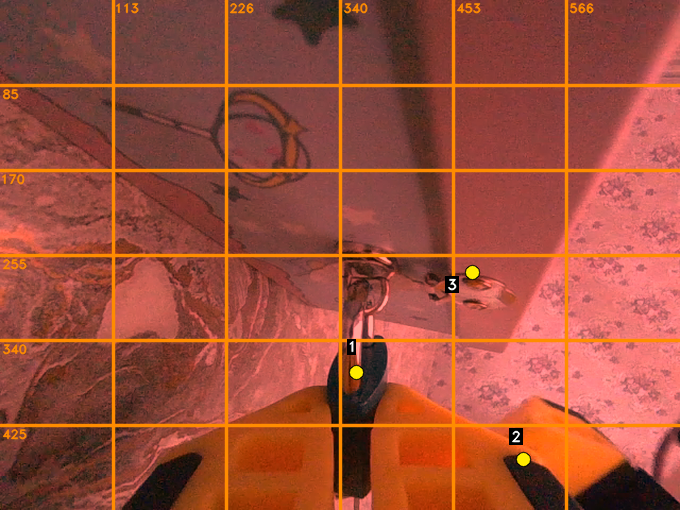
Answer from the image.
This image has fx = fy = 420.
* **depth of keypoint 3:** 3.3 inches
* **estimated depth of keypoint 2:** 2.4 inches
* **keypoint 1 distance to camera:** 3.2 inches
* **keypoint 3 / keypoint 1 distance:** 1.2 inches
